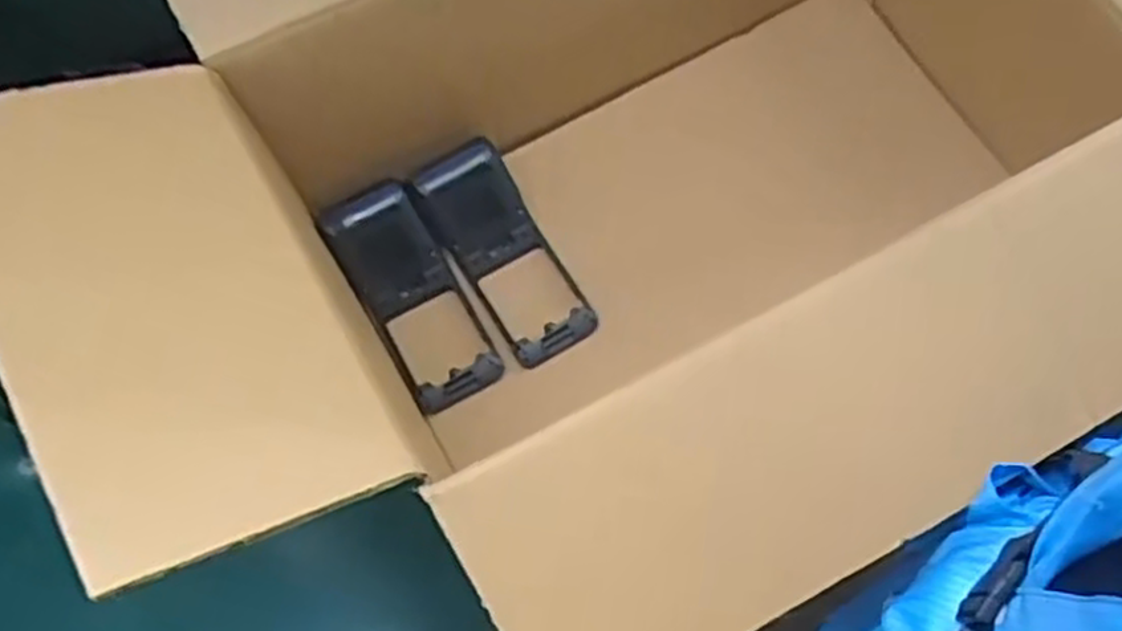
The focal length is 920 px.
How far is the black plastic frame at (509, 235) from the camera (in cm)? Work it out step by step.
Edge pixels: (444, 157), (562, 353)
Physical size ≈ 18.7 cm
Size in pixels = √((562 - 444)² + (353 - 157)²) = 229 px
Depth = focal length · physical size / size in pixels = 920 · 18.7 / 229 = 75.1 cm
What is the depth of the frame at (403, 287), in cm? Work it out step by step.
Edge pixels: (356, 196), (470, 397)
Physical size ≈ 18.5 cm
Size in pixels = √((470 - 356)² + (397 - 196)²) = 231 px
Depth = focal length · physical size / size in pixels = 920 · 18.5 / 231 = 73.7 cm
